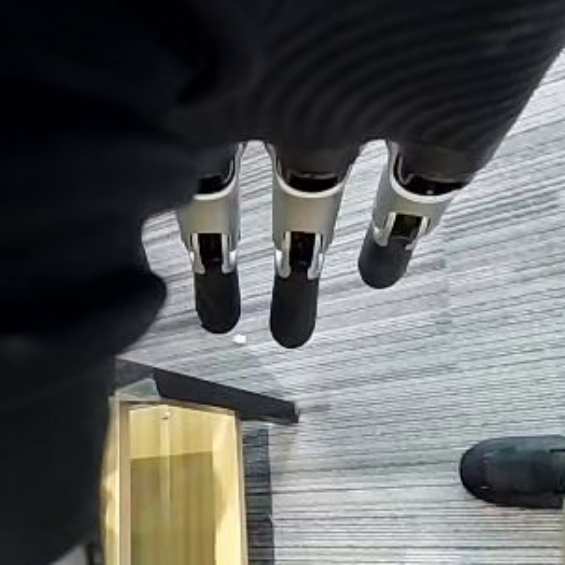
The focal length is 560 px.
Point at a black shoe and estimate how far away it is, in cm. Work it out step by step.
Location: (523, 470)
Edges: (520, 437), (520, 506)
Span in the image = 506 - 437 = 69 px
True span ≈ 6.2 cm
Distance = focal length × true span / span in the image = 560 × 6.2 / 69 = 50.3 cm
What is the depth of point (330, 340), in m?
0.636
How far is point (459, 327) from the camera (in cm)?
56.7
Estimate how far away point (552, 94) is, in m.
0.559
